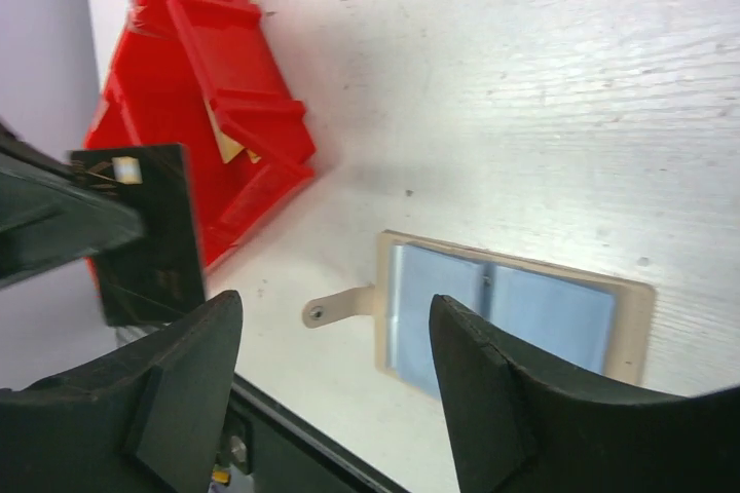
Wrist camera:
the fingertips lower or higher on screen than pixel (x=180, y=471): Higher.
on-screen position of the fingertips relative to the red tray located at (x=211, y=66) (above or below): Below.
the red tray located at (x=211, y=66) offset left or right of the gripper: 0.082 meters left.
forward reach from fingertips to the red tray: 0.192 meters.
